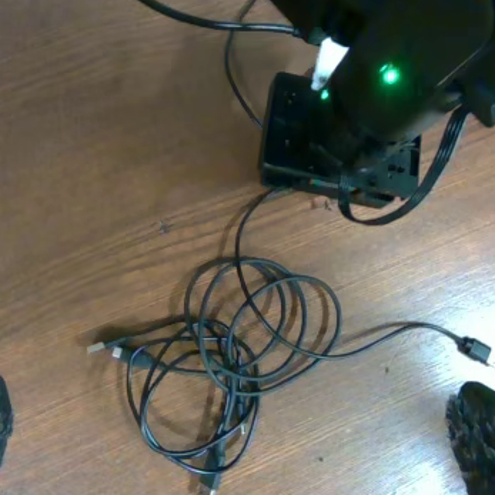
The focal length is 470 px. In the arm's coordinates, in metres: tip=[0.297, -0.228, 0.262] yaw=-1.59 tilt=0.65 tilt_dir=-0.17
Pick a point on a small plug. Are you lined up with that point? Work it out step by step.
Small plug: at (475, 350)
Going straight down, the gripper lands at: (198, 347)
Gap right in the image ≈ 0.233 m
Gap up in the image ≈ -0.002 m
Image right, in the arm's axes = (cos(yaw), sin(yaw)) = (cos(-1.59), sin(-1.59)) = (-0.019, -1.000)
Image up, in the arm's axes = (-sin(yaw), cos(yaw)) = (1.000, -0.019)
Move = gap right × image right + gap up × image up = 0.233 × (-0.019, -1.000) + (-0.002) × (1.000, -0.019) = (-0.006, -0.233) m
Target = tip + move = (0.297, -0.228) + (-0.006, -0.233) = (0.291, -0.461) m
Length of the move = √((-0.006)² + (-0.233)²) = 0.233 m
Lined up (within 0.02 m)? 0.233 ≥ 0.02, so no
